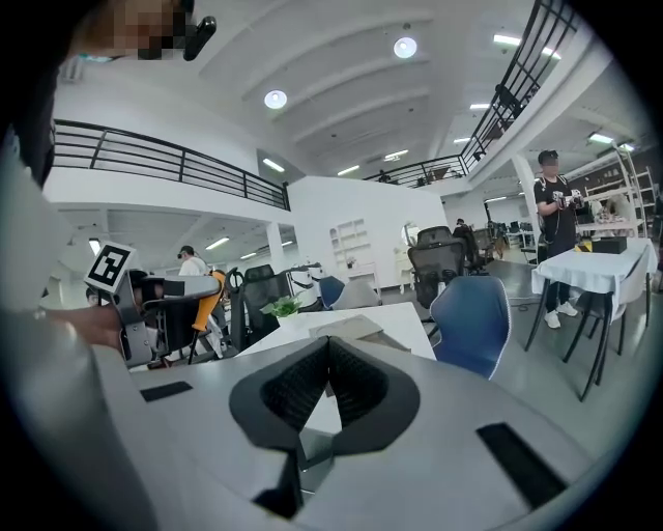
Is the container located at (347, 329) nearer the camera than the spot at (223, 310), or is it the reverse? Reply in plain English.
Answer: In the comparison between the container located at (347, 329) and the spot at (223, 310), the closer to the camera is the container located at (347, 329).
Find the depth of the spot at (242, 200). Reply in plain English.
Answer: The spot at (242, 200) lies at roughly 9.4 ft from the camera.
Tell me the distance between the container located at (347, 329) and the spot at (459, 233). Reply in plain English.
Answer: Straight-line distance, the container located at (347, 329) to the spot at (459, 233): 10.2 ft.
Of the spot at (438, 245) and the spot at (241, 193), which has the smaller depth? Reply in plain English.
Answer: The spot at (438, 245) and the spot at (241, 193) differ in depth, and the closer of them is the spot at (438, 245).
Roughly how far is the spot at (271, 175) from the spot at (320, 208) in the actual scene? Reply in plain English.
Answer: The spot at (271, 175) and the spot at (320, 208) are 9.9 ft apart.
